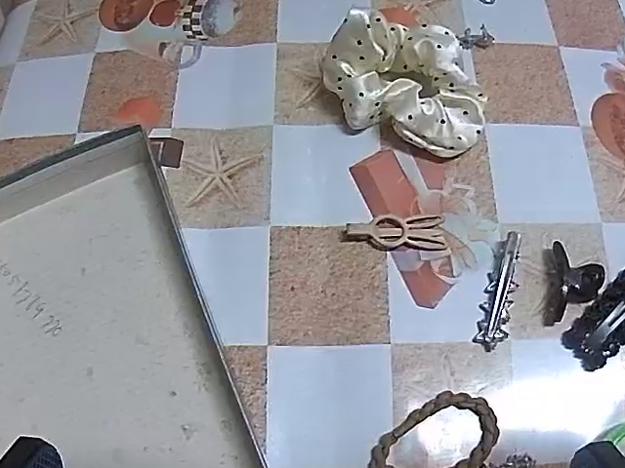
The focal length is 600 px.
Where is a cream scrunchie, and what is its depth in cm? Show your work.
Location: (379, 63)
Edges: (326, 54), (484, 106)
Apparent size = sqrt((484 - 326)^2 + (106 - 54)^2) = 166 px
True size ≈ 9.7 cm
Depth = focal length * true size / apparent size = 600 * 9.7 / 166 = 35.1 cm
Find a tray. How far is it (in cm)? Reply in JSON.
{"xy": [48, 310], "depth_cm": 31.4}
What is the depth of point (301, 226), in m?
0.33
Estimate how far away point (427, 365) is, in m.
0.30
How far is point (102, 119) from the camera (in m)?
0.36
